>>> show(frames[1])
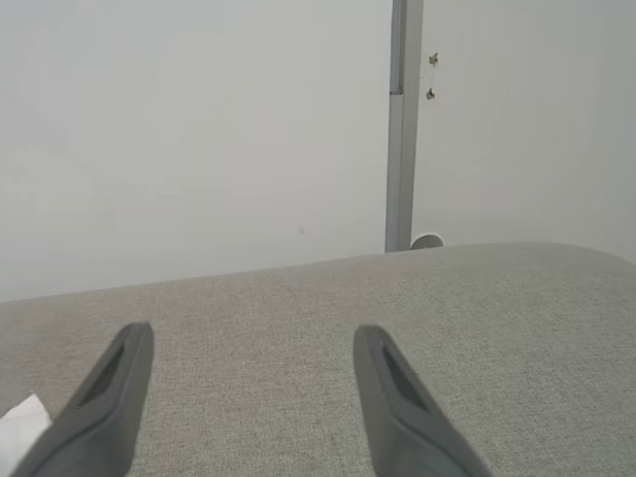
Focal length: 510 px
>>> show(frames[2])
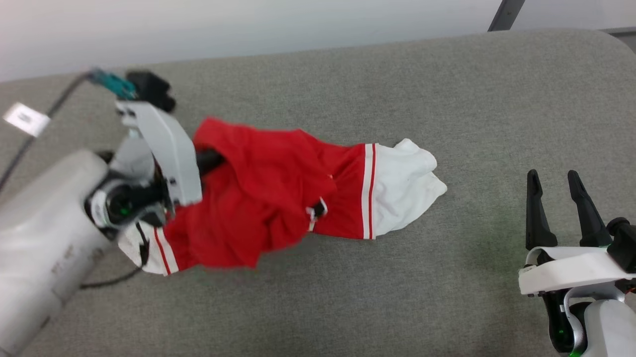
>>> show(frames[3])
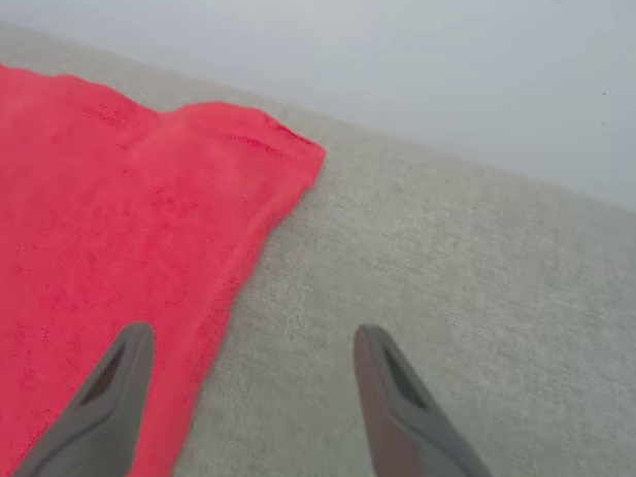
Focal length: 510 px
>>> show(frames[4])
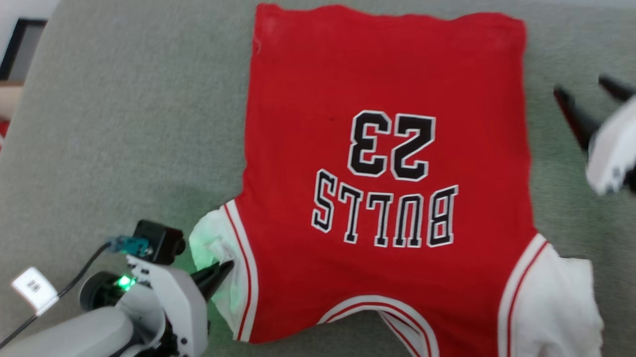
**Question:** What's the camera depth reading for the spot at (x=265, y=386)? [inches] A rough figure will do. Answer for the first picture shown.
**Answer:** Around 11 inches

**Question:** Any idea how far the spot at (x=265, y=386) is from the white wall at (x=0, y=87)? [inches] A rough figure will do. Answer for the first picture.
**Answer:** Around 15 inches

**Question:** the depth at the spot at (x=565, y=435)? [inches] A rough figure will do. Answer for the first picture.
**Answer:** Around 10 inches

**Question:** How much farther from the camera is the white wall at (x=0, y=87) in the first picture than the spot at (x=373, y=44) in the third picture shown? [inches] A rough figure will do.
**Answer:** 2 inches

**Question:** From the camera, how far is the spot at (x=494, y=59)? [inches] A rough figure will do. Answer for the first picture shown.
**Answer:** Around 24 inches

